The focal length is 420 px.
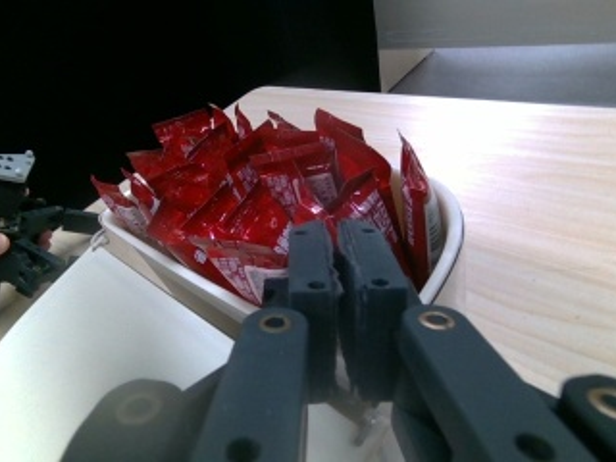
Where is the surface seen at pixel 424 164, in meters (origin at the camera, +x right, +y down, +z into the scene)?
(0.106, -0.061, 0.387)

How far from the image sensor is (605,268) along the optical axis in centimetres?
25.4

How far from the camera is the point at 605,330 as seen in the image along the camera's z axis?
0.227 metres

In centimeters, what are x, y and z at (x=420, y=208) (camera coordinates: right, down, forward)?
(3.1, -0.6, 11.7)

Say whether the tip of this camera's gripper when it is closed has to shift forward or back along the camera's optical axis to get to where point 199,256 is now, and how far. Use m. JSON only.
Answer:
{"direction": "forward", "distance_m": 0.040}

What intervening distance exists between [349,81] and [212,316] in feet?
4.490

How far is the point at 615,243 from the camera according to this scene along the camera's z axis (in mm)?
266

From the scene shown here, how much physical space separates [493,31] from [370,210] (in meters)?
1.581

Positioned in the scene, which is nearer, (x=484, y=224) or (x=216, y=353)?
(x=216, y=353)

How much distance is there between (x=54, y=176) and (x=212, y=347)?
1.144m

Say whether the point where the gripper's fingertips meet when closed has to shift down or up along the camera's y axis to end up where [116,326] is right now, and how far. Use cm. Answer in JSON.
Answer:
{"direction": "down", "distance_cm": 3.1}

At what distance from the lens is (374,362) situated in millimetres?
79

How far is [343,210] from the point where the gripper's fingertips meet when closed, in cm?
1.2

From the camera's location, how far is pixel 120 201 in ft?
0.578

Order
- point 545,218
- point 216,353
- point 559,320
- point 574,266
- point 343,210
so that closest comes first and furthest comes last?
1. point 343,210
2. point 216,353
3. point 559,320
4. point 574,266
5. point 545,218

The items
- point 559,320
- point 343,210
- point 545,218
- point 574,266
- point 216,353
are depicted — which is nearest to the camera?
point 343,210

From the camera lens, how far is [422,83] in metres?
1.960

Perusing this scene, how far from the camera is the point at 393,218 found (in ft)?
0.428

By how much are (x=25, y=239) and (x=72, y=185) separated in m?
0.839

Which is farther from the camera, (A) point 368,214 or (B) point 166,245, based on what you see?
(B) point 166,245

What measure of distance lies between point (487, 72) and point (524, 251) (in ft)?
6.040

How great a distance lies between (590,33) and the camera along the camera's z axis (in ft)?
4.129

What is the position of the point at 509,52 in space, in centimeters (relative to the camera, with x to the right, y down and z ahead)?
(91.8, -81.4, 192.8)

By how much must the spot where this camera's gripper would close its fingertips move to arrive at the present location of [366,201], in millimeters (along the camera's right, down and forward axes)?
(11, -15, 8)

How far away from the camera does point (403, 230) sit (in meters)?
0.131

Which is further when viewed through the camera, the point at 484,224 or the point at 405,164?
the point at 484,224

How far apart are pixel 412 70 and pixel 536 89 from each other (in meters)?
0.633
